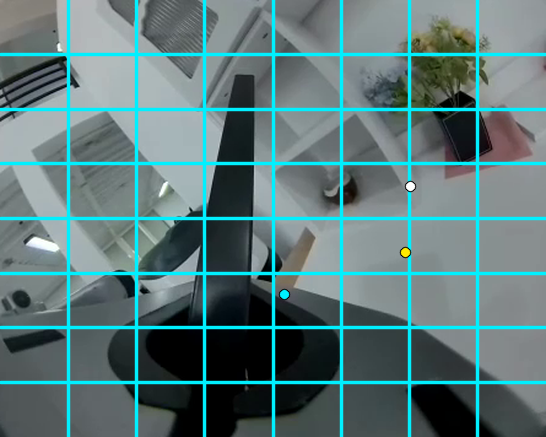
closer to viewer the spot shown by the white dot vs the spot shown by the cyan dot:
the spot shown by the cyan dot
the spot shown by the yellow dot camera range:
33cm
